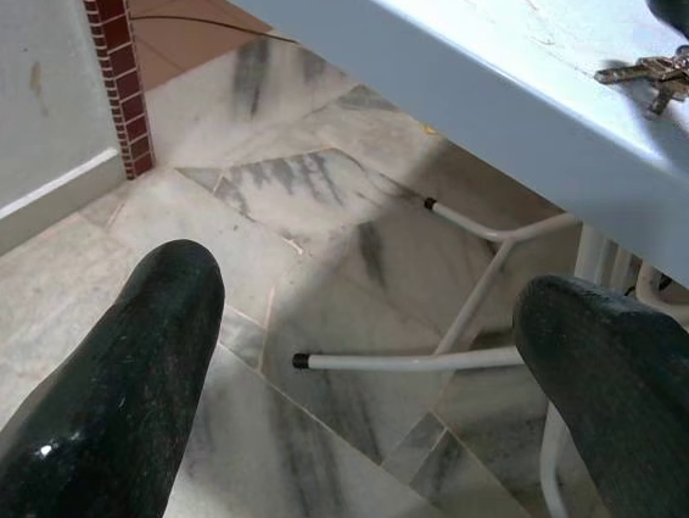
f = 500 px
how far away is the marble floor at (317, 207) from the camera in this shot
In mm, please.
roughly 1046mm
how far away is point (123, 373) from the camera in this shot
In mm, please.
roughly 62mm
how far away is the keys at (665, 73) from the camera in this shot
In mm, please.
roughly 211mm
